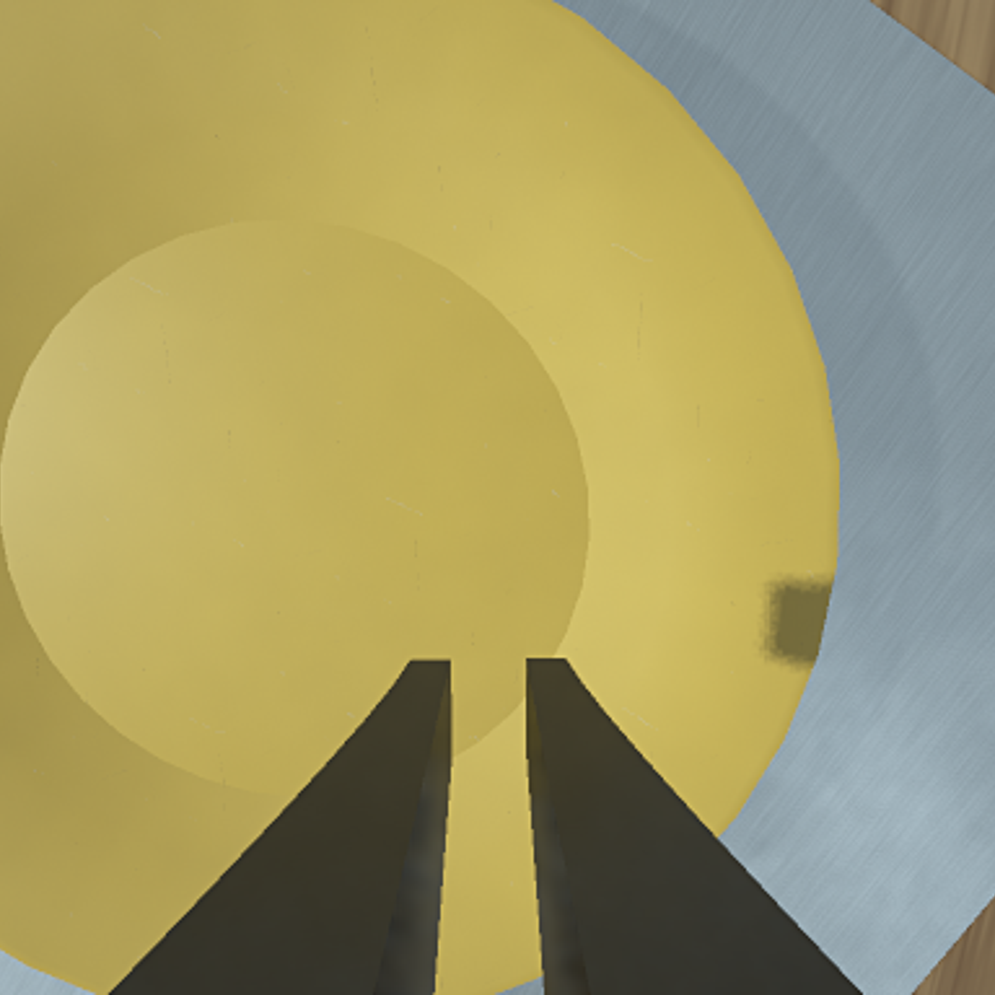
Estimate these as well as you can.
State the lateral offset of the plate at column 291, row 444 with respect to the gripper tips.
left: 5 centimetres

For the next grasp on the surface at column 387, row 571, shift left or shift right?
left

How far left or right of the fingertips is the surface at column 172, row 555?
left: 8 centimetres

Along the gripper's pointing direction, would the plate lie beyond a 3.1 centimetres advance?
yes

How far do you have to raise or lower the gripper, in its own frame, to point straight at the plate?
up: 4 centimetres

Need the vertical delta between the gripper's pointing axis and the surface at column 172, row 555 in tool coordinates.
up: 1 centimetre

How far forward must the end effector still travel before its fingertips draw even with the surface at column 172, row 555?
7 centimetres

how far forward along the gripper's axis is the surface at column 387, row 571 relative to the finger tips
7 centimetres

